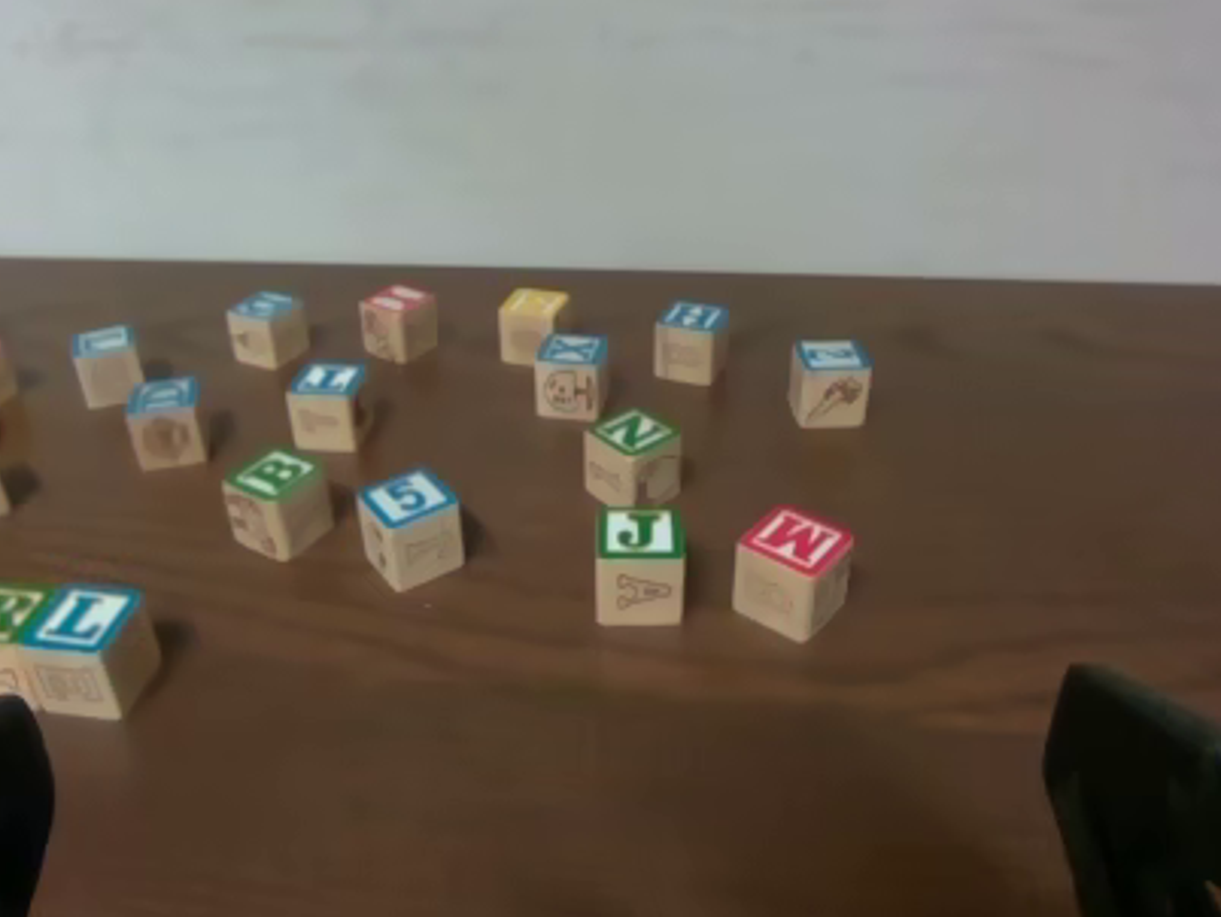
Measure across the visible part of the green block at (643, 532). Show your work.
True size ≈ 2.9 cm
Edge pixels: (599, 532), (681, 532)
Size in the image = 681 - 599 = 82 px
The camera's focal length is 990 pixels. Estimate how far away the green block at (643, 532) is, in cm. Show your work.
Depth = focal length · true size / size in the image = 990 · 2.9 / 82 = 35.0 cm
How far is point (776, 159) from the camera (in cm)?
57.6
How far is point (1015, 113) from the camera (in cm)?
55.1
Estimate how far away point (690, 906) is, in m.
0.260
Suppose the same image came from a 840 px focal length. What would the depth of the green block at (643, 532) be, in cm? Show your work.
Depth = focal length · true size / size in the image = 840 · 2.9 / 82 = 29.7 cm
